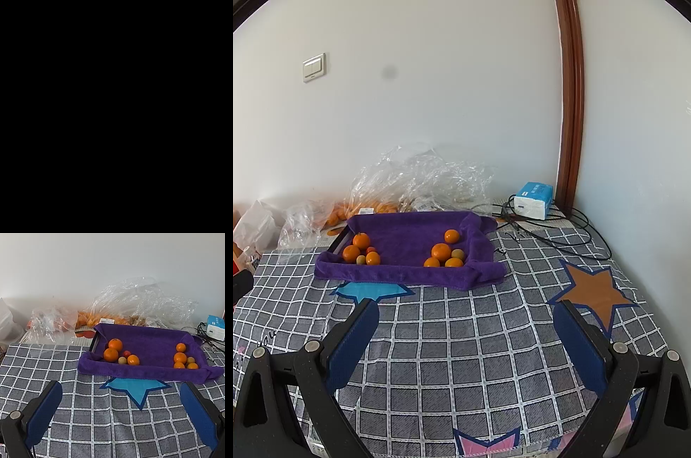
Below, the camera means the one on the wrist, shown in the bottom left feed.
Estimate the camera's range to the small red fruit at pixel (126,353). Roughly 43 centimetres.
Estimate how far the small green fruit at pixel (191,359) lies from the spot at pixel (210,242) in the physical scene. About 55 centimetres apart.
What's the depth of the small green fruit at pixel (191,359) in this frame? The small green fruit at pixel (191,359) sits about 41 centimetres away.
